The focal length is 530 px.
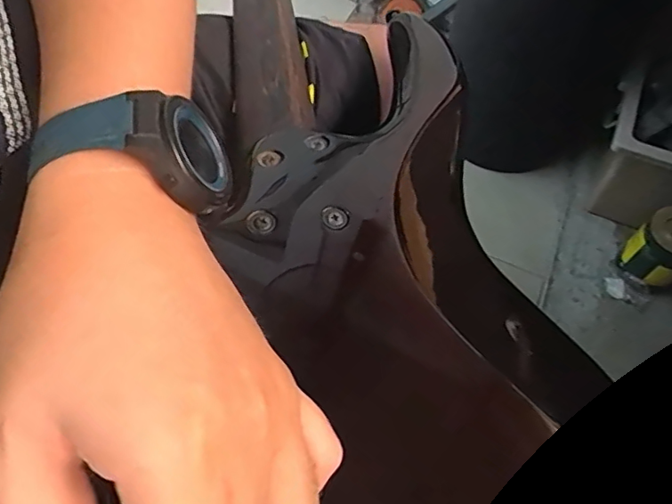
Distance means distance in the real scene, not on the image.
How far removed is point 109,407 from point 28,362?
29 mm

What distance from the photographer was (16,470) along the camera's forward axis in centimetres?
14.5

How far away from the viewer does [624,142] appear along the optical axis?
0.89m

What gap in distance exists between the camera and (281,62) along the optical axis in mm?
412

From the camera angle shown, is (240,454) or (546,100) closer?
(240,454)

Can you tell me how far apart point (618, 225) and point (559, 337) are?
0.91 meters

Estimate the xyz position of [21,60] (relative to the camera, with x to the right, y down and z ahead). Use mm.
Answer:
(-143, -87, 241)

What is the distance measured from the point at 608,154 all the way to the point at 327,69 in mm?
858

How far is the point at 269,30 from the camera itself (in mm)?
428

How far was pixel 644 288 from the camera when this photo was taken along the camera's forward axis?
0.98m

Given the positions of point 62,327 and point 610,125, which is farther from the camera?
point 610,125

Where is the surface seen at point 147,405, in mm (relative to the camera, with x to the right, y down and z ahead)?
(-49, 40, 139)

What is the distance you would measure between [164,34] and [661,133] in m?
1.15

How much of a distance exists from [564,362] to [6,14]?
0.33 m

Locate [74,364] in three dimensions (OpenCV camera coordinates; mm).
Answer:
(-70, 30, 142)

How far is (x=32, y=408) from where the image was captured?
0.473 ft

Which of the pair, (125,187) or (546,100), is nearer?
(125,187)

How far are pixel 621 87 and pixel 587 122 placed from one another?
91 mm

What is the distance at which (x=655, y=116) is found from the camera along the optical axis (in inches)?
42.70

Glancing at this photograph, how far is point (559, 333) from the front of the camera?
296 mm

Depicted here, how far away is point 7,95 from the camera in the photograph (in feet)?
0.76

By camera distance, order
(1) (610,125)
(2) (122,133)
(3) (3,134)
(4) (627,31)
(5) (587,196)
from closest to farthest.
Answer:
(2) (122,133)
(3) (3,134)
(4) (627,31)
(1) (610,125)
(5) (587,196)

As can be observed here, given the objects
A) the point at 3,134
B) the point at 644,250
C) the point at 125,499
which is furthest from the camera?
the point at 644,250
